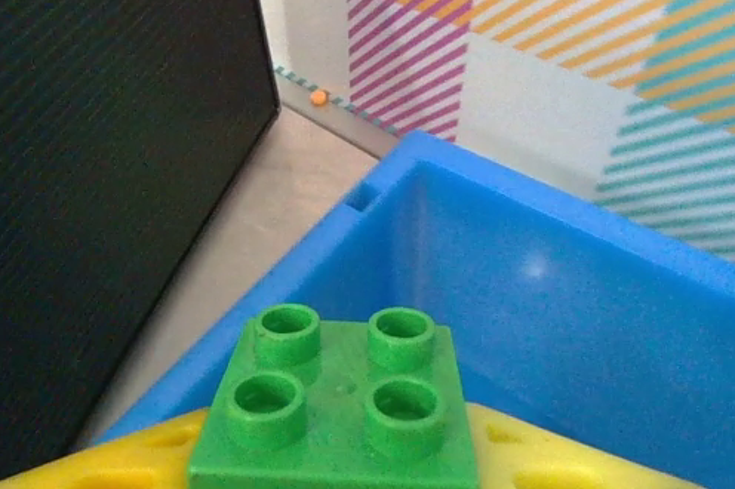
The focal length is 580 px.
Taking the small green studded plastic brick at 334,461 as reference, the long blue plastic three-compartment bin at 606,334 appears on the right side in the photo.
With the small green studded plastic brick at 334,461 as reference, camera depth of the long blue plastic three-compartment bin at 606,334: farther.
